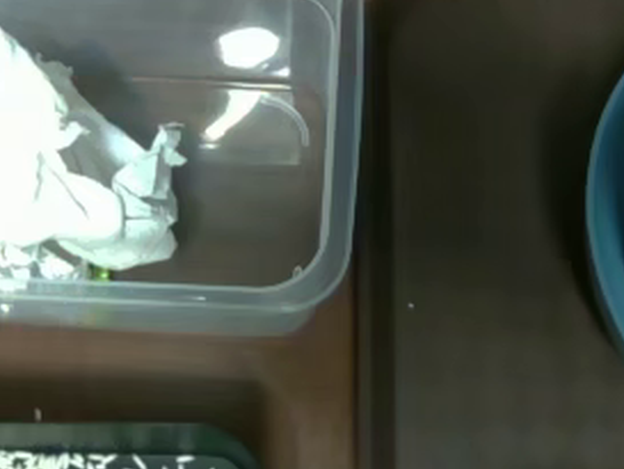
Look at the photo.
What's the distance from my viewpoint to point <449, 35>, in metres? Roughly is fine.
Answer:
0.34m
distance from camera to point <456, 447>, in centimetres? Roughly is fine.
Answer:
28cm
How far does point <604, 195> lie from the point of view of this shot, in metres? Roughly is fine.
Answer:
0.28m
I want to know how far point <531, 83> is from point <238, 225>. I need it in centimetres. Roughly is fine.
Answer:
14cm
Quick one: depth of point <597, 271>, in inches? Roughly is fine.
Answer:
10in
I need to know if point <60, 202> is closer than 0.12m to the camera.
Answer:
No
